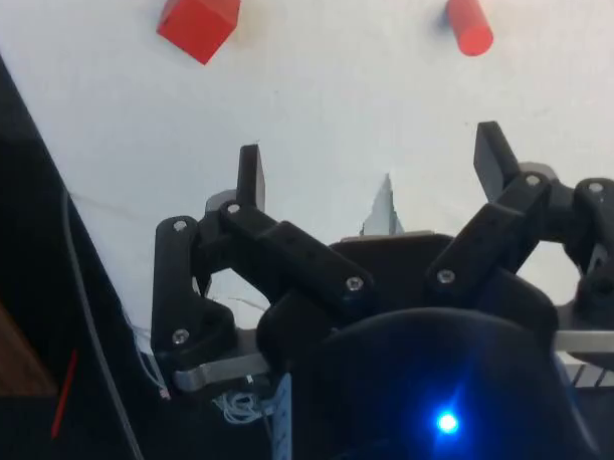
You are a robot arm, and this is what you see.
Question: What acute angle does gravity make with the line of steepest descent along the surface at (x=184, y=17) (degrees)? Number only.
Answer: 87

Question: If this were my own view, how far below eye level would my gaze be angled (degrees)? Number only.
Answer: 43

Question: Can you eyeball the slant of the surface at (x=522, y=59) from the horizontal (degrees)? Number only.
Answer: 0

